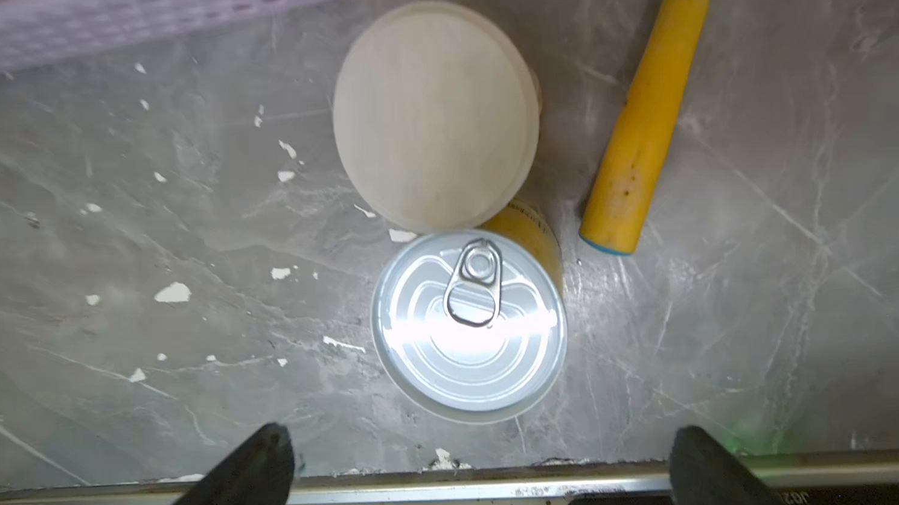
Determine if the end effector, advanced 8 inches along its pointing direction, would still be short of the basket near column 101, row 8.
No
For alignment with the basket near column 101, row 8, how should the TCP move across and up or down in its own frame? Measure in inches. A rough figure will do.
5 inches to the left; 3 inches up
